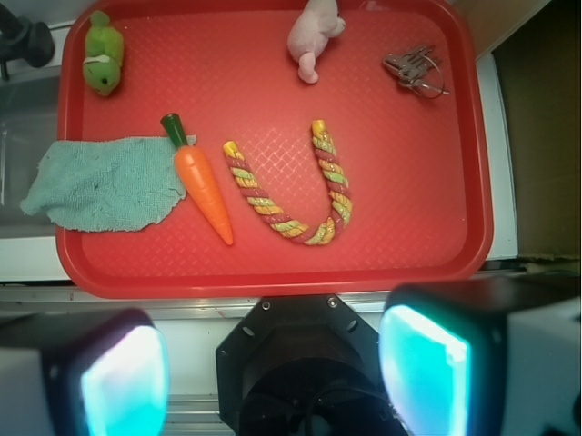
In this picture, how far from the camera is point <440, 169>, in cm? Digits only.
29

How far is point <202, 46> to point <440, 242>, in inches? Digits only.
12

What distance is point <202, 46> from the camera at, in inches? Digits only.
11

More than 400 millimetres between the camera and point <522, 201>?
Nope

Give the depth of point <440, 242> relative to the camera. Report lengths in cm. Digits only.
29

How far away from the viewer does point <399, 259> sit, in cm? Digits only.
28

